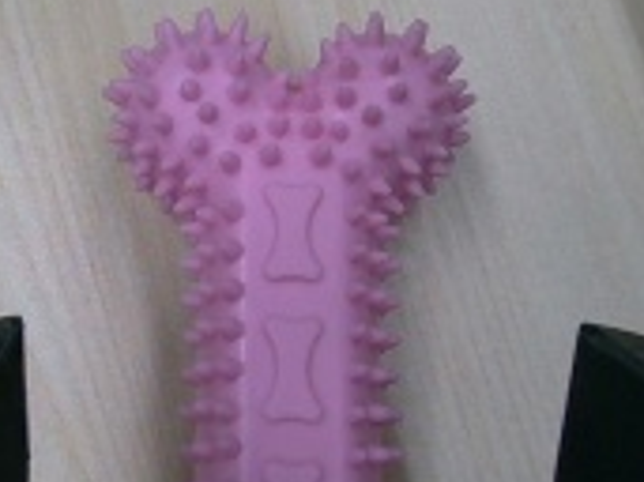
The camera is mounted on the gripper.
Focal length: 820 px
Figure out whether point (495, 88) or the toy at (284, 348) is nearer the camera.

the toy at (284, 348)

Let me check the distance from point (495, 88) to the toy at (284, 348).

7.4 cm

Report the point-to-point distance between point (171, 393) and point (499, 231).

6.7 cm

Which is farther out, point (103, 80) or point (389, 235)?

point (103, 80)

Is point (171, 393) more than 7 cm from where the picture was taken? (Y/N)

Y

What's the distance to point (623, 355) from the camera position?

9.3 cm

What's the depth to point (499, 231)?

15.7 cm

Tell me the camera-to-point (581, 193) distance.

16.1 cm

